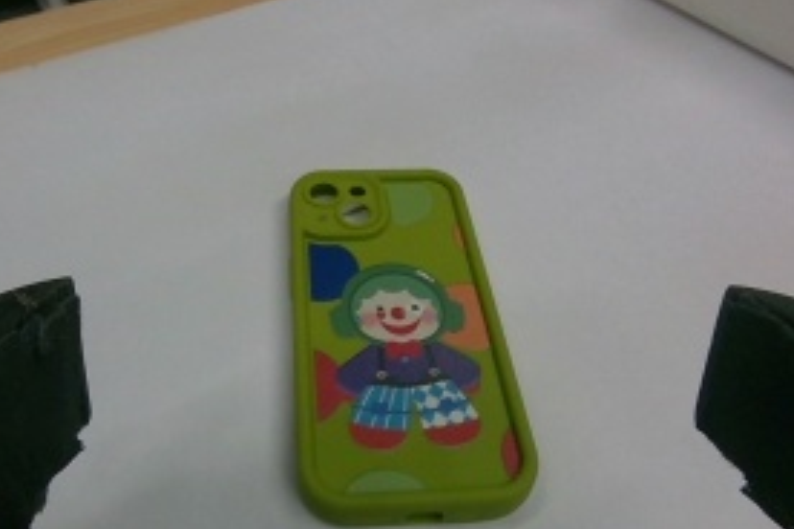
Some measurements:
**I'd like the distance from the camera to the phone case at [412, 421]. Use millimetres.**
Looks like 202 millimetres.

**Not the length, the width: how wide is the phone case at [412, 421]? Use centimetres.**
Looks like 7.4 centimetres.

